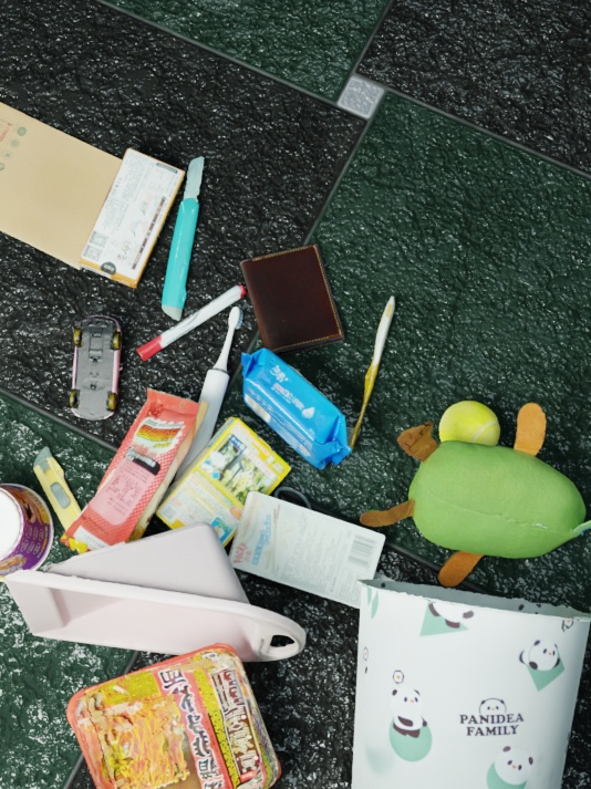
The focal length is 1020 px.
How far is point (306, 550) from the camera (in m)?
1.085
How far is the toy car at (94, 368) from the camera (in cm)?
117.4
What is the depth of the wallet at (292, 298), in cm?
118.5
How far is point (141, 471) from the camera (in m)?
1.070
